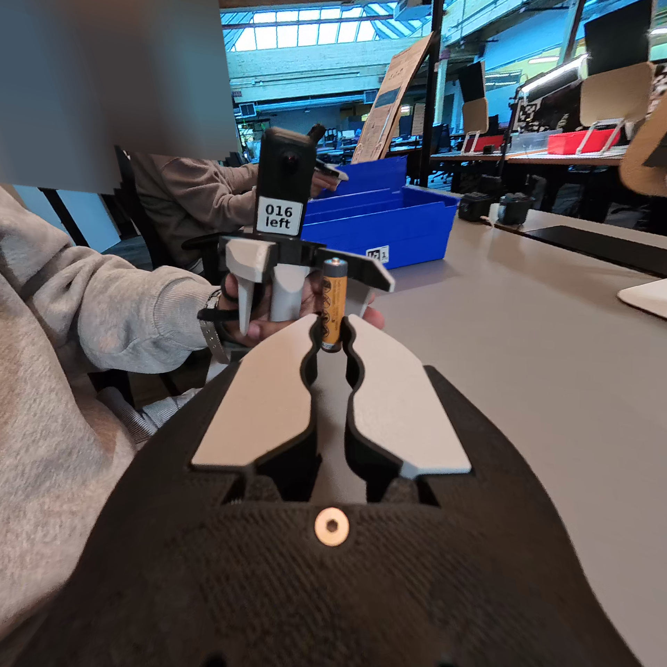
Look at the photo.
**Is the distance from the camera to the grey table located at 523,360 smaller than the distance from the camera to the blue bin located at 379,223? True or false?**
true

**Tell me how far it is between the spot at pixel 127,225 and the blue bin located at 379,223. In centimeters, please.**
534.1cm

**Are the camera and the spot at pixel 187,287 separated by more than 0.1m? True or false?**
true

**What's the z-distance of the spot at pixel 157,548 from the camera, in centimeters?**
4.7cm

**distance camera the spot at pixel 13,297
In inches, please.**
10.4in

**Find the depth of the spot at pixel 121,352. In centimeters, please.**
32.0cm

